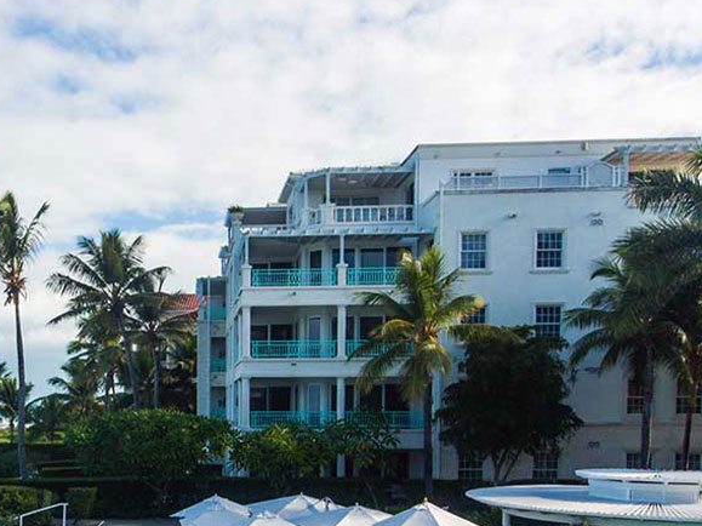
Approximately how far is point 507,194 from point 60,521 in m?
19.0

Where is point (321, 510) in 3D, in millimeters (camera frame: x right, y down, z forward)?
(-777, 5432, 23183)

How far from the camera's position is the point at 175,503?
32.1 meters

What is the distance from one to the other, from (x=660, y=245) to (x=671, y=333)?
4.95 meters

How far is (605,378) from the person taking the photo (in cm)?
3853

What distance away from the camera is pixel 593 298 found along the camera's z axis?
115 ft

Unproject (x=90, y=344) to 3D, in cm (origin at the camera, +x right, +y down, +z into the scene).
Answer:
(-1310, 415, 5050)

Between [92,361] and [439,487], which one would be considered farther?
[92,361]

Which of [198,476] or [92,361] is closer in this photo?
[198,476]

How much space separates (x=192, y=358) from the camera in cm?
5688

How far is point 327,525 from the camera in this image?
73.0ft

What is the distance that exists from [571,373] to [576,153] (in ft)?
36.8

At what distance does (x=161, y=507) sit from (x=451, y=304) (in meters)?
10.7

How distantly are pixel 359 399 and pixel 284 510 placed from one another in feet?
40.6

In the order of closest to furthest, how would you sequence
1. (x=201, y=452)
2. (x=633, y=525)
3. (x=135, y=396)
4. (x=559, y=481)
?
1. (x=633, y=525)
2. (x=201, y=452)
3. (x=559, y=481)
4. (x=135, y=396)

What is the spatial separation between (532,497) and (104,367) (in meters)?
27.6

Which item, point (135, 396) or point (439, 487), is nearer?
point (439, 487)

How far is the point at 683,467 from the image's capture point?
3698 cm

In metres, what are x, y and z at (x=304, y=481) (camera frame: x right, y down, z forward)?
(-1.65, 6.96, 33.49)

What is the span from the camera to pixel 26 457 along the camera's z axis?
46.0 metres

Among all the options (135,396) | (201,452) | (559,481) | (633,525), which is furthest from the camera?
(135,396)

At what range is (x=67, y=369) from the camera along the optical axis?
5996cm

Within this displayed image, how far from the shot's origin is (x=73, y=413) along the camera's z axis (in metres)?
56.8
